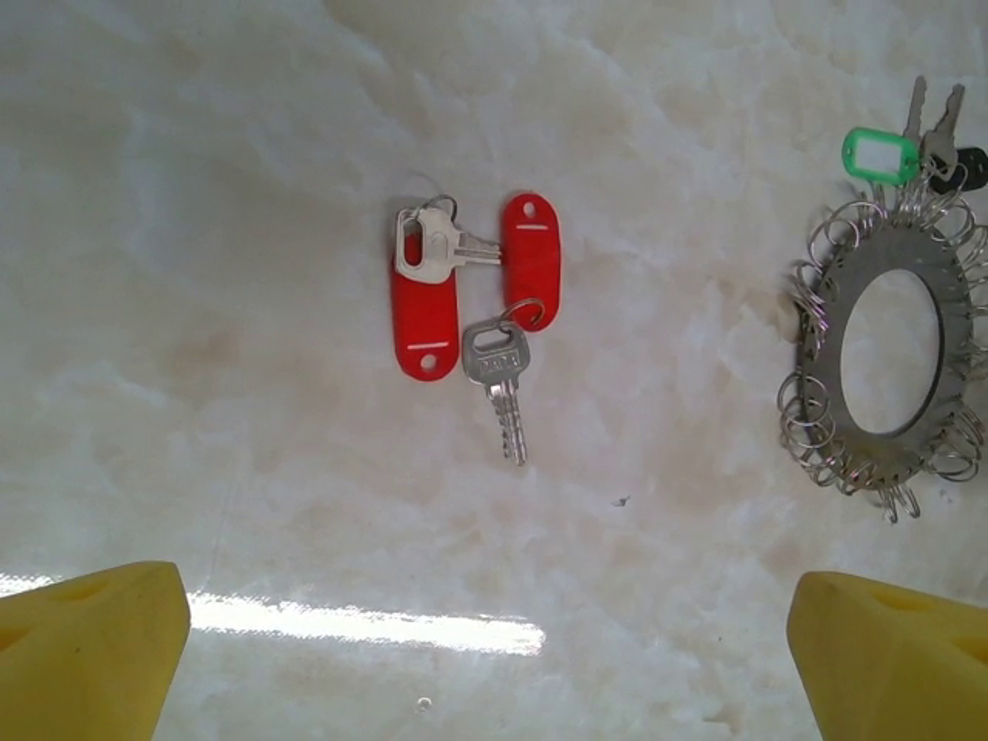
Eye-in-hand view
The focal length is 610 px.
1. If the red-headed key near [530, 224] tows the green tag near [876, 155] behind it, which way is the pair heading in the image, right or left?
left
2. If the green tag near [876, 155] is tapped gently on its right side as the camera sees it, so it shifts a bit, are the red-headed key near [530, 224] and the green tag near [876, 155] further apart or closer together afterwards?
closer together
